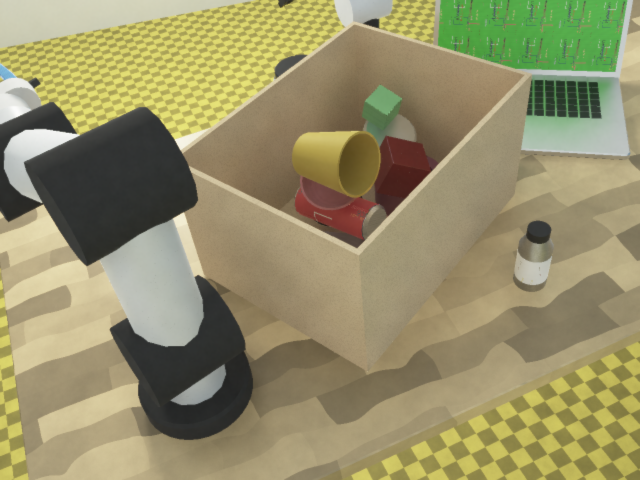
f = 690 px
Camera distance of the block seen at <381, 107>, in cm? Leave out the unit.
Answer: 103.8
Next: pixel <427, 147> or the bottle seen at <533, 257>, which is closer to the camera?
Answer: bottle seen at <533, 257>
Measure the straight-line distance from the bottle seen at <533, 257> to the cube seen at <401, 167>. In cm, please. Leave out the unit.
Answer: 21.9
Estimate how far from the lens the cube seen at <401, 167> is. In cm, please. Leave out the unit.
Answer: 97.3
